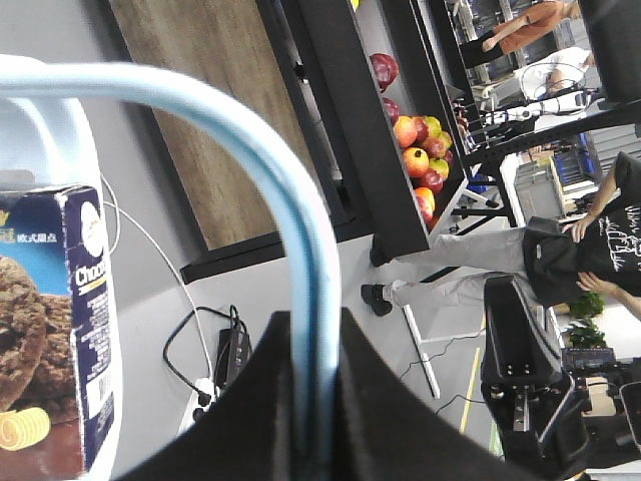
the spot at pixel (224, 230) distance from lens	1.38 m
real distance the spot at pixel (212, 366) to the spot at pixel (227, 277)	0.29 m
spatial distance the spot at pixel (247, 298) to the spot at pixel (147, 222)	0.45 m
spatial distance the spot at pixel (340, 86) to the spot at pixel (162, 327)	0.76 m
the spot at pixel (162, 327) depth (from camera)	1.30 m
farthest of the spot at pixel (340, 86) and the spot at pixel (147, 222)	The spot at pixel (147, 222)
